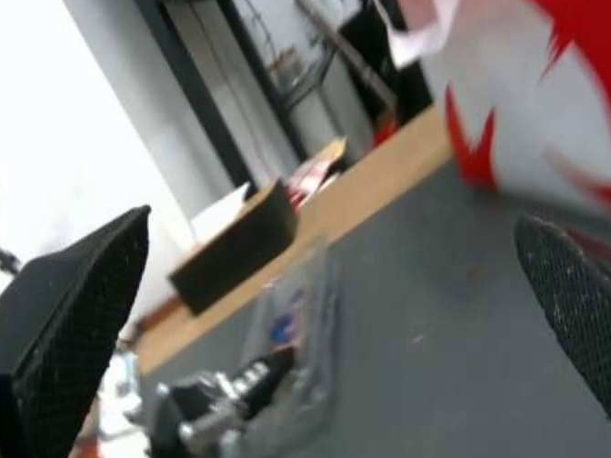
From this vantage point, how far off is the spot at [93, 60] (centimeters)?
I'd say 85.0 centimeters.
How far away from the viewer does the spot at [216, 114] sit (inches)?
The camera is 39.5 inches from the spot at [216, 114].
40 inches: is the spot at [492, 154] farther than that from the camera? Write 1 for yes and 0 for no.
0
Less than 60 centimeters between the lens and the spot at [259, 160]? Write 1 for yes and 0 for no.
0
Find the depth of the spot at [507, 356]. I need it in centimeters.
Maybe 30.4 centimeters.
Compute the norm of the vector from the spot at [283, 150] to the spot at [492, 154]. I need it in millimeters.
Roughly 1120 millimeters.
